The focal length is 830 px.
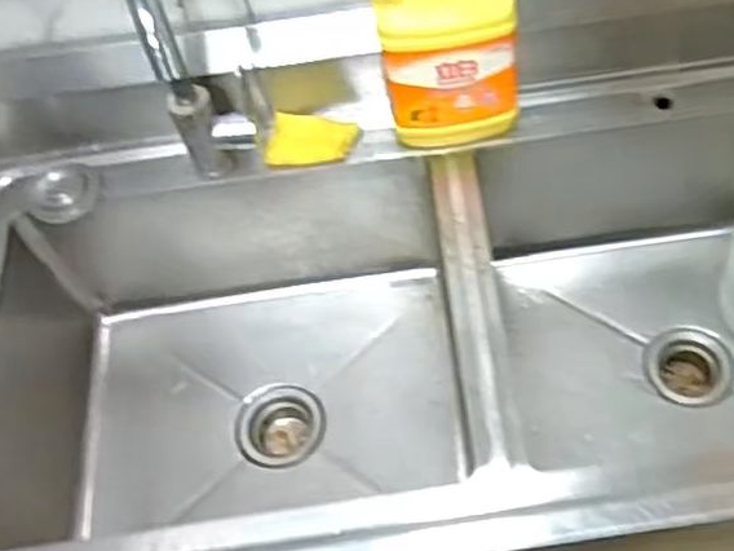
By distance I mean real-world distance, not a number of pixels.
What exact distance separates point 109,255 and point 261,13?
38.4cm

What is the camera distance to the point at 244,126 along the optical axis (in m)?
0.971

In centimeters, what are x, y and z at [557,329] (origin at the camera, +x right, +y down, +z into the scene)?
(26.1, 7.3, 110.0)

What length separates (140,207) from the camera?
107.8cm

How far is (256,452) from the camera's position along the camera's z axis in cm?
109.2

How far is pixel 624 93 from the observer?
3.262ft

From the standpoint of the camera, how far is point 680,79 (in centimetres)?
98.6

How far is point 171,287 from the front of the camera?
118.5 centimetres

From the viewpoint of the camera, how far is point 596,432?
996mm

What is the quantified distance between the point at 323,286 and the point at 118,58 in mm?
405

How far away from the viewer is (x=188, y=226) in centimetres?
110.6

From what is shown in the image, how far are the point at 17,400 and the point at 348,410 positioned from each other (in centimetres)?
39.0

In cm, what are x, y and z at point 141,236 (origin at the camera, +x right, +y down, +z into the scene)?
(-28.5, -4.9, 111.4)

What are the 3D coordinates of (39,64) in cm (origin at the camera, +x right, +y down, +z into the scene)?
(-38.6, -25.1, 105.7)

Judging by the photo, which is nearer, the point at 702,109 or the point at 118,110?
the point at 702,109

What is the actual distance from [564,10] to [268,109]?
368mm

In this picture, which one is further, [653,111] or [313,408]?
[313,408]

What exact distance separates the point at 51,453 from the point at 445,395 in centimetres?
49.0

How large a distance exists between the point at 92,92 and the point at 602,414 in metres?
0.752

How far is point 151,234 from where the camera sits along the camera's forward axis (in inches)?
43.78
